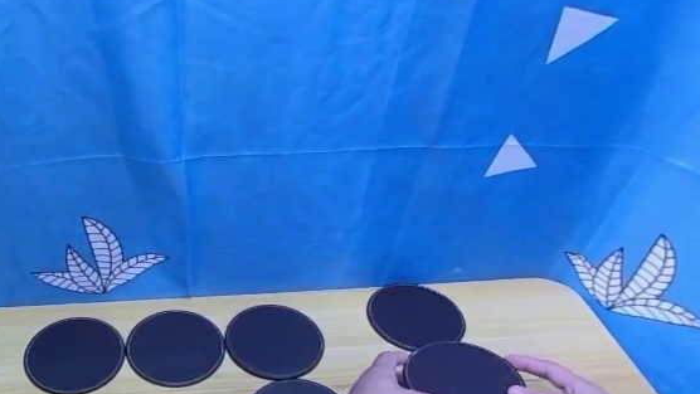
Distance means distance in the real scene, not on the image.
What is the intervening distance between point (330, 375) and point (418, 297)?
0.181m

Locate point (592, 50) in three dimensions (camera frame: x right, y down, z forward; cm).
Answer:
(20.2, -13.9, 60.6)

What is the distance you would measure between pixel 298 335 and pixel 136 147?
0.982 feet

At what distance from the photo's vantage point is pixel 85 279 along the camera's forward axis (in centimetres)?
63.5

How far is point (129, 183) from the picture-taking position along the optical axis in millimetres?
568

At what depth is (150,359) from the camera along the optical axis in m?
0.610

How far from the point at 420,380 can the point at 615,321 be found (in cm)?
29.3

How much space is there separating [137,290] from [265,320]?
15.6 cm

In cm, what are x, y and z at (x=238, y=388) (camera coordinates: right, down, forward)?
(-11.2, 22.2, 60.0)

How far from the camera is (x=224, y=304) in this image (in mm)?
692

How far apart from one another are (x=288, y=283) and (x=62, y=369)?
0.286m

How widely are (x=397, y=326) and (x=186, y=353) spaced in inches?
9.53

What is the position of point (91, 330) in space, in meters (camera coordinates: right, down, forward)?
(-0.289, 0.169, 0.624)

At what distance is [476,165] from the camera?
673 mm

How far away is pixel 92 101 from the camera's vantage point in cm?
50.0

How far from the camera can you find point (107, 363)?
1.947 ft

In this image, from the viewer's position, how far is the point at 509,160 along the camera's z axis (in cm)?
67.5

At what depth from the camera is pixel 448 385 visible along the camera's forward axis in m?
0.617
